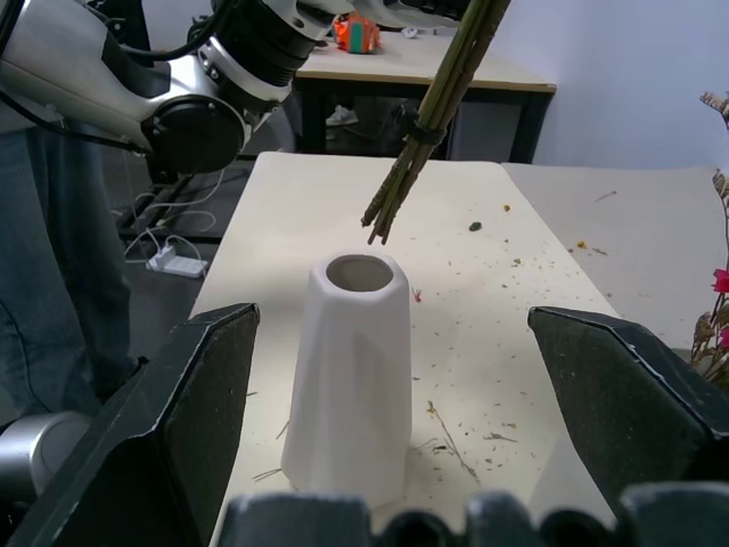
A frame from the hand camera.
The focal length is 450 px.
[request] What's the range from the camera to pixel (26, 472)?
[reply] 13.4 inches.
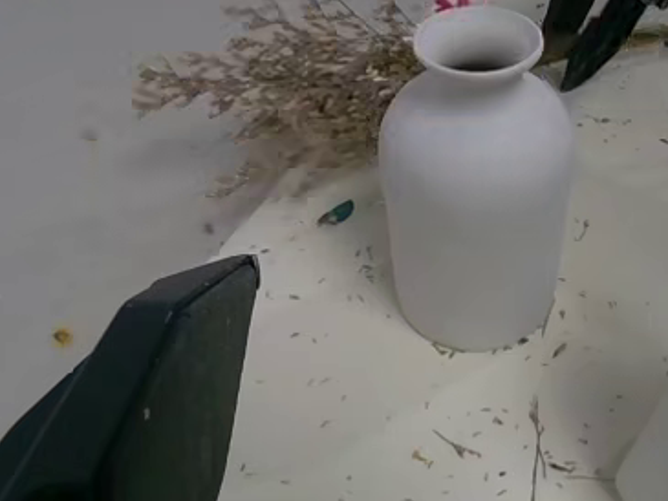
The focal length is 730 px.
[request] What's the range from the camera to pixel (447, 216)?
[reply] 10.2 inches.
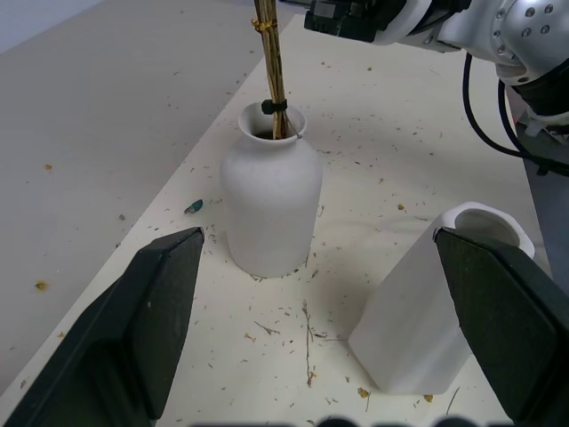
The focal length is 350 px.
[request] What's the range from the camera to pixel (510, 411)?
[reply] 2.7 inches.
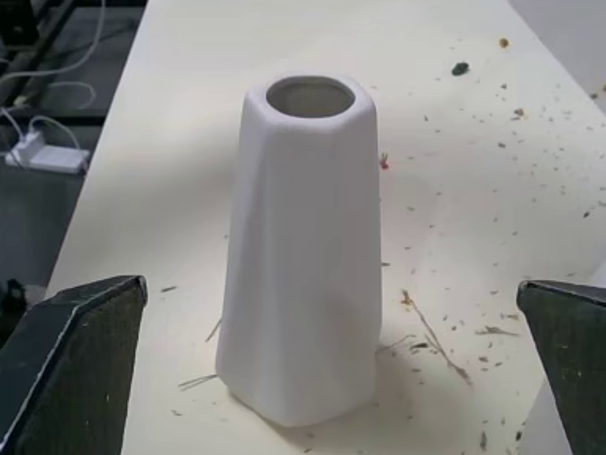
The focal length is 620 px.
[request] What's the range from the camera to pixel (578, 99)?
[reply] 20.0 inches.
